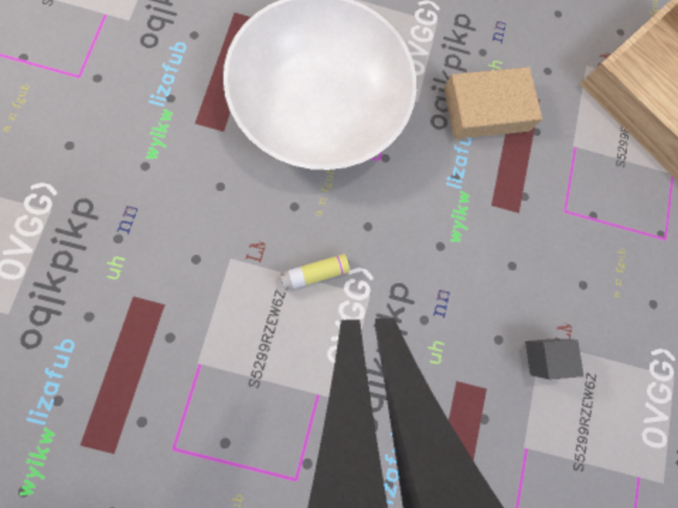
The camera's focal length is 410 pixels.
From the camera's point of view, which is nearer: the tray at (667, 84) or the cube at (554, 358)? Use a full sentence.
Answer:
For the tray at (667, 84) versus the cube at (554, 358), closer to the camera is the cube.
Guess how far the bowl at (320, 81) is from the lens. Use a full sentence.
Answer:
From where the picture was taken, the bowl at (320, 81) is about 33.5 cm away.
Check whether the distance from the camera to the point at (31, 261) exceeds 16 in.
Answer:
No.
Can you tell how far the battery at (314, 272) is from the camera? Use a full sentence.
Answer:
Seen from the camera, the battery at (314, 272) lies at a depth of 29.6 cm.
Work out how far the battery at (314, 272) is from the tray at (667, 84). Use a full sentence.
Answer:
The 3D distance between the battery at (314, 272) and the tray at (667, 84) comes to 35.3 cm.
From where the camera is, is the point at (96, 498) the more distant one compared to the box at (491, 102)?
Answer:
No.
